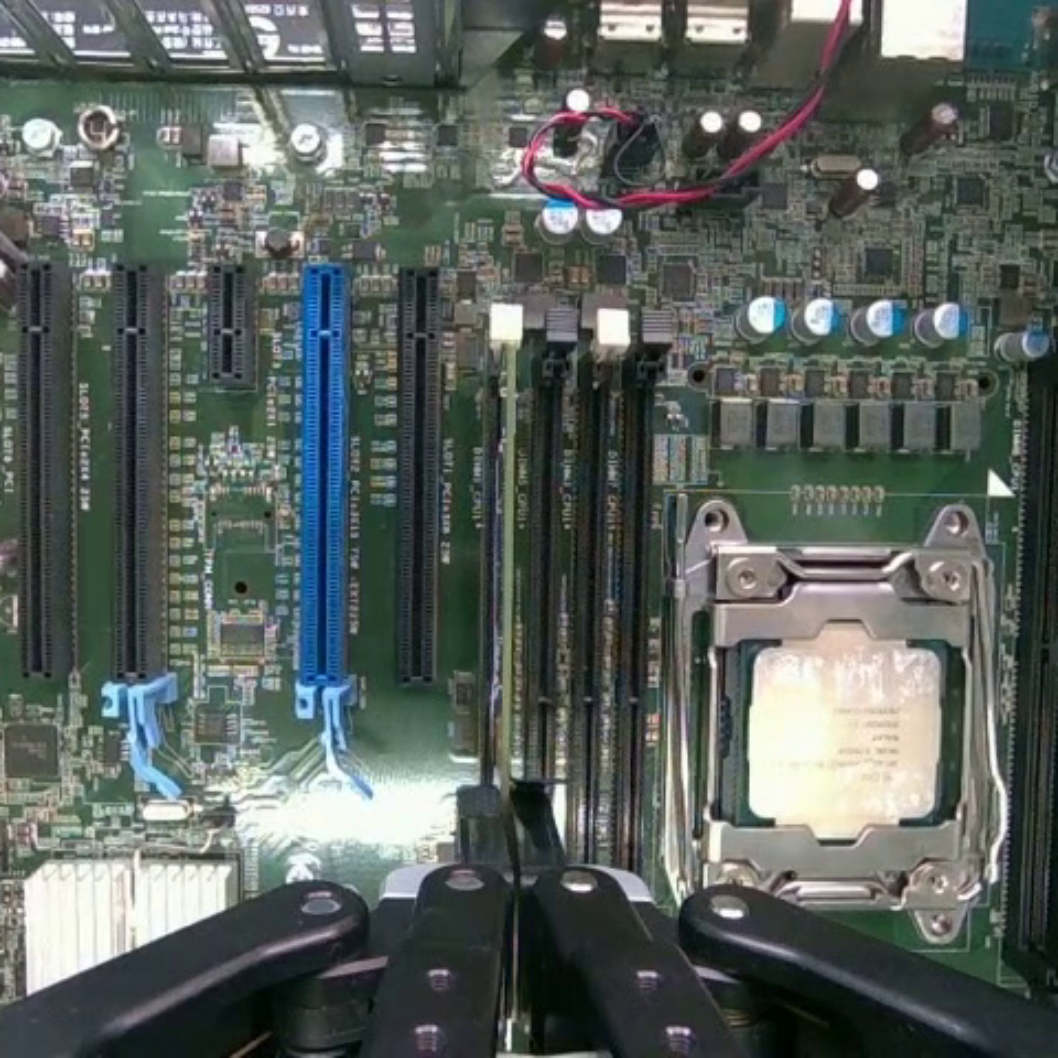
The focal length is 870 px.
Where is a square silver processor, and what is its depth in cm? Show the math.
Pixel: (867, 640)
Opposite edges: (832, 907), (837, 548)
Apparent size = sqrt((837 - 832)^2 + (907 - 548)^2) = 359 px
Real size ≈ 8.2 cm
Distance = focal length * real size / apparent size = 870 * 8.2 / 359 = 19.9 cm
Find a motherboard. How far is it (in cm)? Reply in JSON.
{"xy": [314, 479], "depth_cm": 18.9}
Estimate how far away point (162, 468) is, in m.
0.19
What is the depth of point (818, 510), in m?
0.20
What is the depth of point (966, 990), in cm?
8.6
